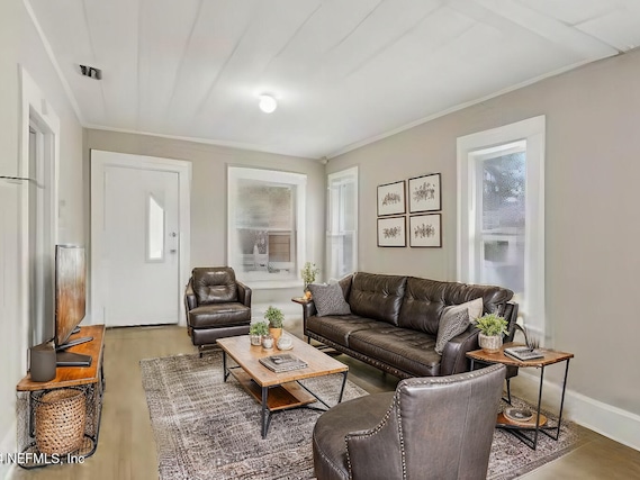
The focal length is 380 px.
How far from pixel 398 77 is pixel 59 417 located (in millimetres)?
3327

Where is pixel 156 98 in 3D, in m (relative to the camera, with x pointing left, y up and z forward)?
(1.62, 1.41, 3.82)

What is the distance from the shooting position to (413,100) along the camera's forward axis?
3754 mm

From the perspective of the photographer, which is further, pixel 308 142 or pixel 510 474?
pixel 308 142

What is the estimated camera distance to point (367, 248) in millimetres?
5240

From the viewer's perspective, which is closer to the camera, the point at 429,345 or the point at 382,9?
the point at 382,9

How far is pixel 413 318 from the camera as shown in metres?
3.61

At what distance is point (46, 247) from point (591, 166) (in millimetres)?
4216

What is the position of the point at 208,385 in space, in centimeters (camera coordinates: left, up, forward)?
(94, -122, 324)

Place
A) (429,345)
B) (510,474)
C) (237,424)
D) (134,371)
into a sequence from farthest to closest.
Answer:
(134,371) → (429,345) → (237,424) → (510,474)

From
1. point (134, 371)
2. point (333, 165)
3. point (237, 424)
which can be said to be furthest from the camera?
point (333, 165)

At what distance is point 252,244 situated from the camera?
230 inches

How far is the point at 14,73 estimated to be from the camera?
2093 mm

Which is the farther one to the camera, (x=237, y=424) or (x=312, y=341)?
(x=312, y=341)

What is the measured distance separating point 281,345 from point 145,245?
315 cm

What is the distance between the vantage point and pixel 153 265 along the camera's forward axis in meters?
5.29

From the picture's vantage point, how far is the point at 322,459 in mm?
1620

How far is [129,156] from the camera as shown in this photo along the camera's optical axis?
16.6 ft

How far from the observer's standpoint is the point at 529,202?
3.23 metres

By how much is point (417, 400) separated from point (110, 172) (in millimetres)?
5030

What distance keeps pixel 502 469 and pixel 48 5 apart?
3.75 meters

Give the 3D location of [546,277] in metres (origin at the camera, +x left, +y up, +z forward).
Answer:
(-1.82, -0.30, 3.09)

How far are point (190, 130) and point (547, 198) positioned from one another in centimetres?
412
